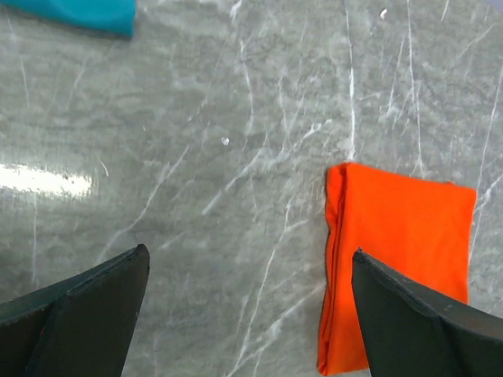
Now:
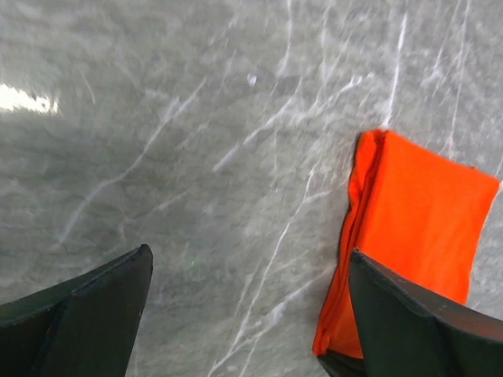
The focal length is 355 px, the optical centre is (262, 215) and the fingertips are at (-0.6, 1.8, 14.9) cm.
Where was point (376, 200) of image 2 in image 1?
[348, 220]
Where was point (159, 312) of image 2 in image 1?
[171, 332]
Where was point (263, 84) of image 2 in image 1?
[235, 142]
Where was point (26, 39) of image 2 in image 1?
[59, 140]
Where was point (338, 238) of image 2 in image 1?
[324, 258]
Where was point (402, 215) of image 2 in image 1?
[377, 232]
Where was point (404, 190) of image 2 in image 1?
[375, 210]
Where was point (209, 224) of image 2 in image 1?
[204, 256]
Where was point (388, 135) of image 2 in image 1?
[349, 165]
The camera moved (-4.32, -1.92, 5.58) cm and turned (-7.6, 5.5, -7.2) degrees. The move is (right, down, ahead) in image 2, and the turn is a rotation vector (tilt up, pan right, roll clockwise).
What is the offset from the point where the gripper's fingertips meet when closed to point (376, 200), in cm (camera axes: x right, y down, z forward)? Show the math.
Match in image 1: (348, 220)
Lens distortion: small
Without the rotation = (348, 220) rotated by (7.6, -5.5, 7.2) degrees = (315, 182)
Disparity in x = 315 − 376 = -61 px
Pixels from centre = 315 − 262 = 53 px
Depth = (focal length × move right − pixels from centre × move ahead) / disparity = (355 × (-4.32) − 53 × 5.58) / (-61) = (-1533.6 − 295.74) / (-61) = -1829.34 / (-61) = 30.0 cm
Right of the camera = (x − centre x) × depth / focal length = (376 − 262) × 30.0 / 355 = 9.6 cm
Down from the camera = (y − centre y) × depth / focal length = (200 − 215) × 30.0 / 355 = -1.3 cm
Offset = (right, down, depth) − fingertips = (9.6, -1.3, 30.0) − (-0.6, 1.8, 14.9) = (10.2, -3.1, 15.1) cm
Would closing now pinch that exact spot? no
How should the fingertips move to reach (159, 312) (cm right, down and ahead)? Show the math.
Match in image 1: (171, 332)
Lens distortion: small
Without the rotation = (171, 332) rotated by (7.6, -5.5, 7.2) degrees = (126, 270)
Disparity in y = 270 − 312 = -42 px
Pixels from centre = 270 − 215 = 55 px
Depth = (focal length × move down − pixels from centre × move ahead) / disparity = (355 × (-1.92) − 55 × 5.58) / (-42) = (-681.6 − 306.9) / (-42) = -988.5 / (-42) = 23.5 cm
Right of the camera = (x − centre x) × depth / focal length = (159 − 262) × 23.5 / 355 = -6.8 cm
Down from the camera = (y − centre y) × depth / focal length = (312 − 215) × 23.5 / 355 = 6.4 cm
Offset = (right, down, depth) − fingertips = (-6.8, 6.4, 23.5) − (-0.6, 1.8, 14.9) = (-6.2, 4.6, 8.6) cm
Would closing now pinch that exact spot? no
